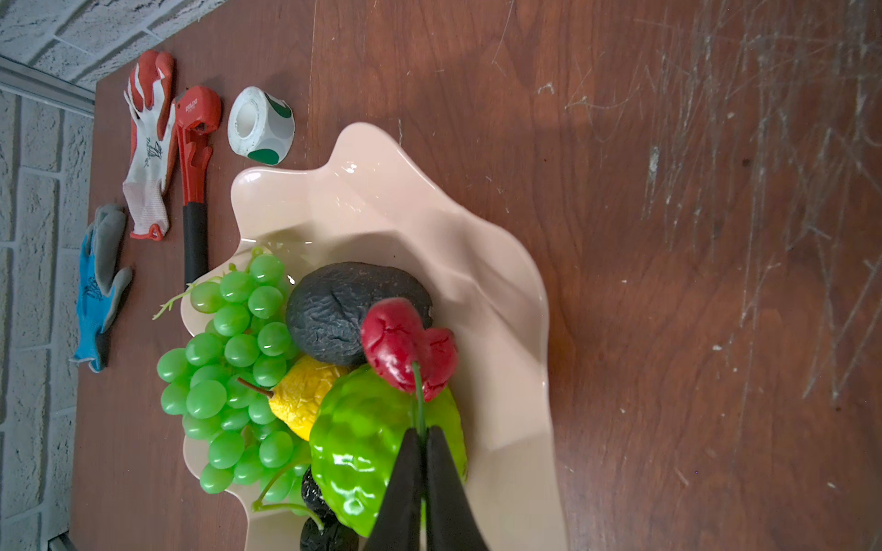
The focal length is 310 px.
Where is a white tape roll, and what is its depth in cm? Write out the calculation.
Pixel: (262, 115)
Edge pixels: (230, 114), (293, 137)
Size in pixels = √((293 − 230)² + (137 − 114)²) = 67 px
Real size ≈ 5.7 cm
Distance = focal length × real size / size in pixels = 310 × 5.7 / 67 = 26.4 cm
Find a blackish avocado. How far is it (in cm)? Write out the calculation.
Pixel: (332, 299)
Edge pixels: (294, 341), (412, 276)
Size in pixels = √((412 − 294)² + (341 − 276)²) = 135 px
Real size ≈ 7.5 cm
Distance = focal length × real size / size in pixels = 310 × 7.5 / 135 = 17.2 cm
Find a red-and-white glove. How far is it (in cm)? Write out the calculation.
Pixel: (148, 92)
Edge pixels: (149, 238), (151, 50)
Size in pixels = √((151 − 149)² + (238 − 50)²) = 188 px
Real size ≈ 21.9 cm
Distance = focal length × real size / size in pixels = 310 × 21.9 / 188 = 36.1 cm
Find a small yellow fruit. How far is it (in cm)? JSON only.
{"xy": [298, 393], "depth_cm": 17.5}
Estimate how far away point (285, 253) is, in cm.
21.1
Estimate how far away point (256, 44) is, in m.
0.303
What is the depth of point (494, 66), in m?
0.187
